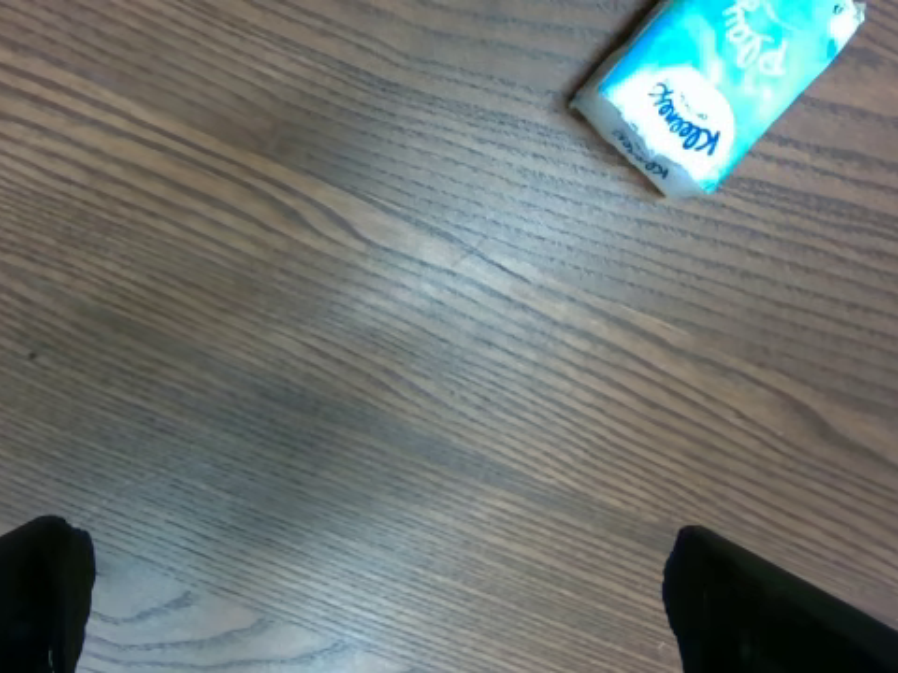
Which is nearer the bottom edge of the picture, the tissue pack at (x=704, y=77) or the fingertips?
the fingertips
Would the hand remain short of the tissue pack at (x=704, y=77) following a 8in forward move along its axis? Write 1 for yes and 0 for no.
0
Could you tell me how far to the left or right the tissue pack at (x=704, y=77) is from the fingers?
10.4cm right
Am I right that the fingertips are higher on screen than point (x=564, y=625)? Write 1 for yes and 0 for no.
1
